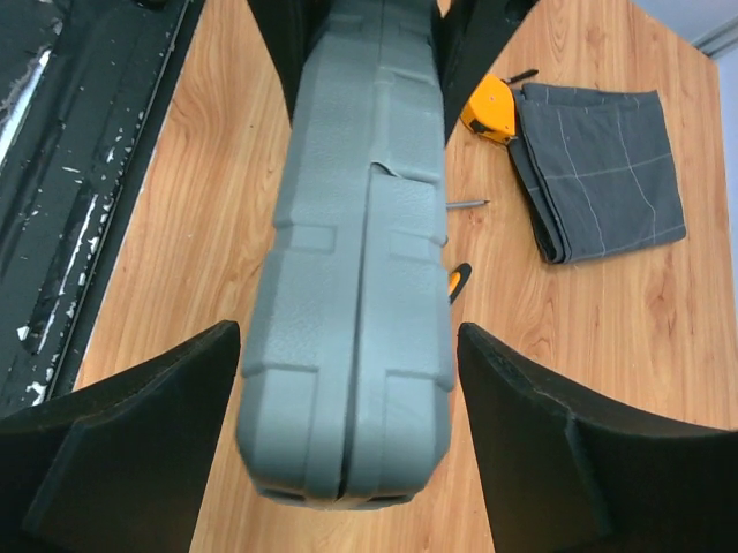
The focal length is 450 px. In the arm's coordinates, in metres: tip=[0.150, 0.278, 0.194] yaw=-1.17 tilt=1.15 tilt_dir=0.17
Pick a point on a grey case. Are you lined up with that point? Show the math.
Grey case: at (344, 417)
Spot straight below the gripper: (346, 332)
Offset right in the image ≈ -0.024 m
Offset up in the image ≈ -0.023 m
Image right, in the arm's axes = (cos(yaw), sin(yaw)) = (cos(-1.17), sin(-1.17)) = (0.390, -0.921)
Image up, in the arm's axes = (-sin(yaw), cos(yaw)) = (0.921, 0.390)
Move = offset right × image right + offset up × image up = -0.024 × (0.390, -0.921) + (-0.023) × (0.921, 0.390) = (-0.031, 0.013) m
Goal = tip + move = (0.150, 0.278) + (-0.031, 0.013) = (0.119, 0.291) m
Distance to move = √((-0.031)² + 0.013²) = 0.034 m
Lined up (within 0.02 m)? 0.034 ≥ 0.02, so no
